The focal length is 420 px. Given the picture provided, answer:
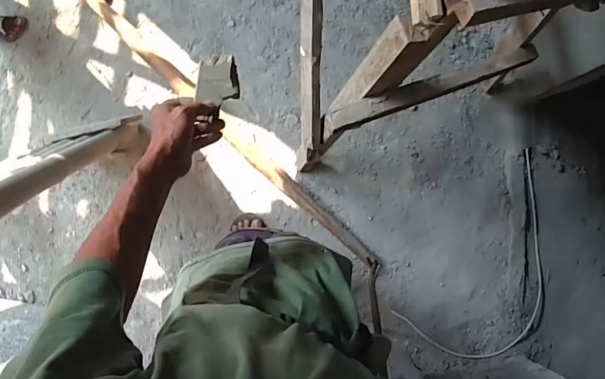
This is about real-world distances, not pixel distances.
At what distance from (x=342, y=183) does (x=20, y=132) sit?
3.996ft

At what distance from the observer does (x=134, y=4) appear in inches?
54.74

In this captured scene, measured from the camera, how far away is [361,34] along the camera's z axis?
4.697 ft

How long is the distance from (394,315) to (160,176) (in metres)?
1.16

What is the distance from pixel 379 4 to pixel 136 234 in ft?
4.40

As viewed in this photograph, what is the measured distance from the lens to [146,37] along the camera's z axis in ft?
4.48

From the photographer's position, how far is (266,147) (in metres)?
1.38

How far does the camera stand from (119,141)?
3.598 feet

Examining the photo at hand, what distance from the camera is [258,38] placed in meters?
1.40

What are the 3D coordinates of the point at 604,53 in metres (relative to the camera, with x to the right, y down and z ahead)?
(0.818, -0.349, 0.863)

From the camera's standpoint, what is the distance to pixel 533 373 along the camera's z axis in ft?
3.97

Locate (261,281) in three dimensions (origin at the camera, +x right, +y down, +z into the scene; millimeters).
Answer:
(-54, 123, 555)

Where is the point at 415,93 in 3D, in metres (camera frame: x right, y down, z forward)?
(0.254, -0.212, 0.897)

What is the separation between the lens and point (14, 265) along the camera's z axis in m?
1.28

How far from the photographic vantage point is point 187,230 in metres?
1.36
